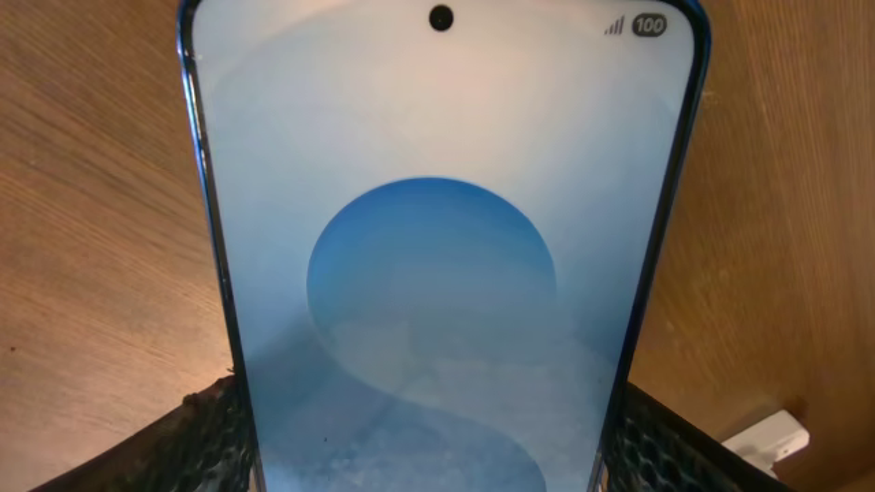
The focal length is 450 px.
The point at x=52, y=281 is 0.0 cm above the table.
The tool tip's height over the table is 13.7 cm.
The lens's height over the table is 19.4 cm.
